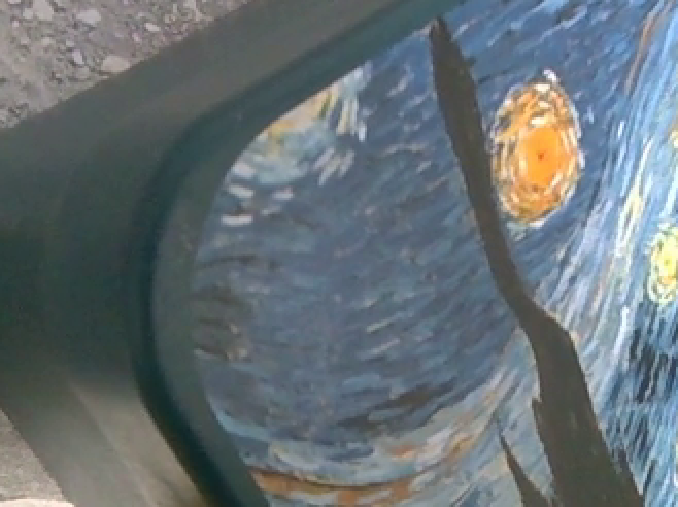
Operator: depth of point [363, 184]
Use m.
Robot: The camera is 0.061 m from point [363, 184].
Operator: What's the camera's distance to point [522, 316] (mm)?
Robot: It's about 74 mm away.
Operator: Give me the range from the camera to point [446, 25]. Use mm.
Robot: Maybe 67 mm.
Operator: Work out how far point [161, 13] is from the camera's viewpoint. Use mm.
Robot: It's 131 mm away.
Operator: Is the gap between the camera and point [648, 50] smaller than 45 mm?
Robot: no
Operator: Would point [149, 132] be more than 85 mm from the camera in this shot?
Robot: no
